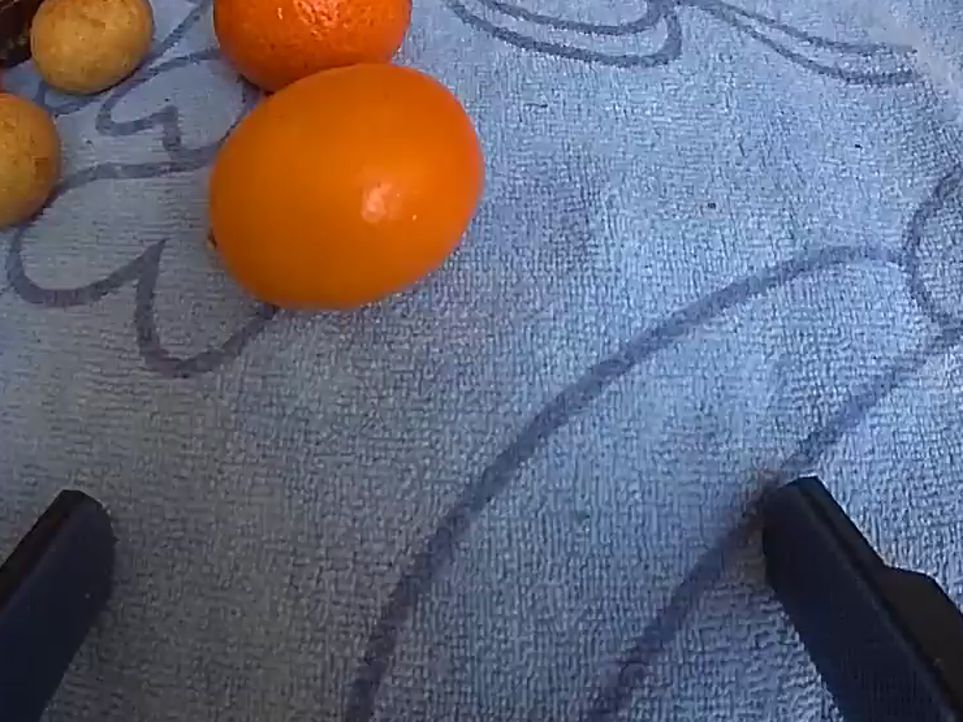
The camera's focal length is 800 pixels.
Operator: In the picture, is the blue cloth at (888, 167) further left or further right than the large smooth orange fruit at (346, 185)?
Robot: right
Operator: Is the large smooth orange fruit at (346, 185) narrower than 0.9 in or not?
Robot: No.
